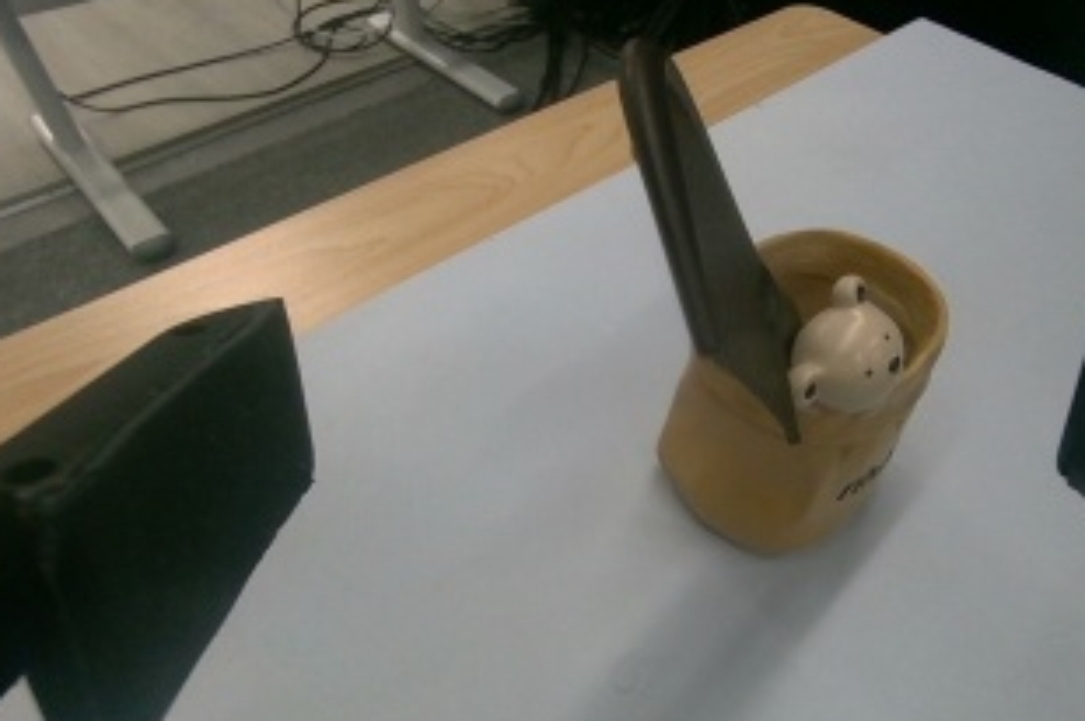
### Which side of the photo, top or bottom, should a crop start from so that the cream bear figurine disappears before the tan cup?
Top.

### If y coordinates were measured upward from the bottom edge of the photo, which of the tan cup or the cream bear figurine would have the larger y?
The cream bear figurine.

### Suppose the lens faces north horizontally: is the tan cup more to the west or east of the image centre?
East.

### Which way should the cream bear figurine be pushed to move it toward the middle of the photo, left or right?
Left.

